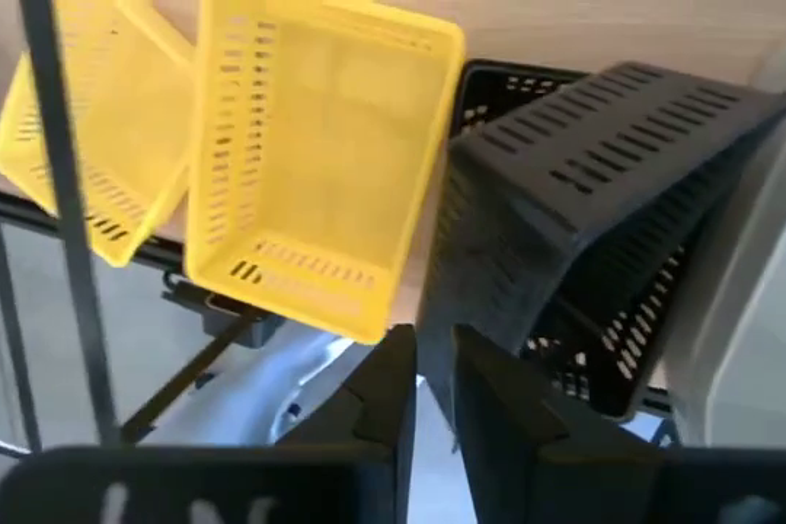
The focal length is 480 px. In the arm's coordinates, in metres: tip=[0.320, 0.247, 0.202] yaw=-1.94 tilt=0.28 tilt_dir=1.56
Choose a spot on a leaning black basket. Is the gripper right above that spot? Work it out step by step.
Leaning black basket: pixel (582, 219)
Going straight down, the gripper lands at: (463, 261)
Offset right in the image ≈ 0.029 m
Offset up in the image ≈ 0.026 m
Image right, in the arm's axes = (cos(yaw), sin(yaw)) = (cos(-1.94), sin(-1.94)) = (-0.361, -0.933)
Image up, in the arm's axes = (-sin(yaw), cos(yaw)) = (0.933, -0.361)
Move = offset right × image right + offset up × image up = 0.029 × (-0.361, -0.933) + 0.026 × (0.933, -0.361) = (0.014, -0.036) m
Target = tip + move = (0.320, 0.247) + (0.014, -0.036) = (0.334, 0.211) m
Length of the move = √(0.014² + (-0.036)²) = 0.039 m
Lined up (within 0.02 m)? 0.039 ≥ 0.02, so no
